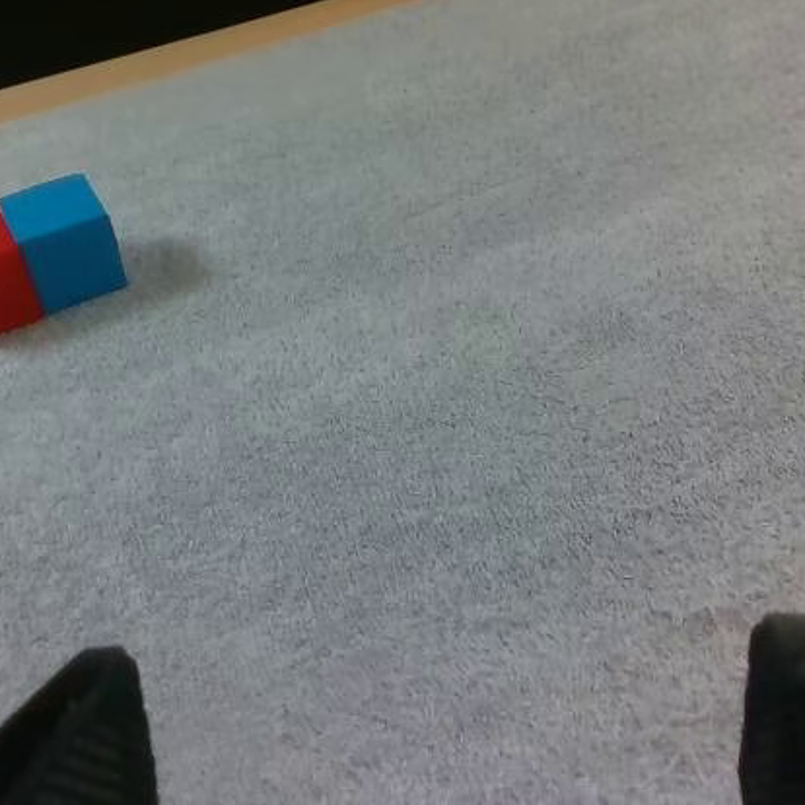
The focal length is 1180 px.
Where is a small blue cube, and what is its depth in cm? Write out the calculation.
Pixel: (59, 226)
Edges: (43, 184), (86, 299)
Size in the image = sqrt((86 - 43)^2 + (299 - 184)^2) = 123 px
Actual size ≈ 5.2 cm
Distance from the camera = focal length * actual size / size in the image = 1180 * 5.2 / 123 = 49.9 cm
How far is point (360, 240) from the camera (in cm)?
52.4
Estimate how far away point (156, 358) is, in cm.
47.7
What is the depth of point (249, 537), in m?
0.402
